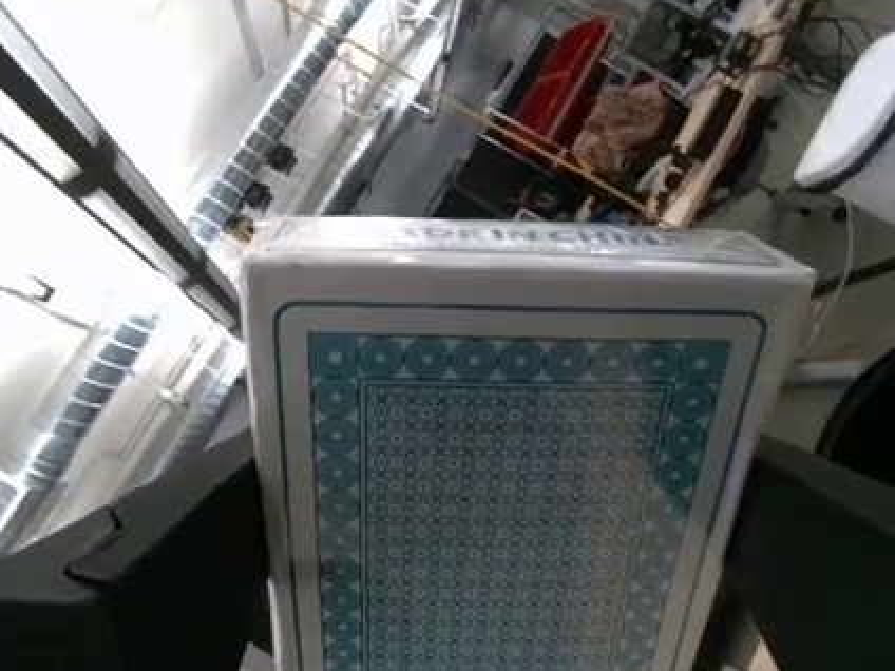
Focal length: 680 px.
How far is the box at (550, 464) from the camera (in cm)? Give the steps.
Actual size ≈ 6.3 cm
Opposite edges: (258, 459), (746, 469)
Apparent size = √((746 − 258)² + (469 − 459)²) = 488 px
Depth = focal length × actual size / apparent size = 680 × 6.3 / 488 = 8.8 cm
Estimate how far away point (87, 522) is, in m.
0.070
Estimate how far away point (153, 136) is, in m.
3.356
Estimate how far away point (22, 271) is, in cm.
309.4
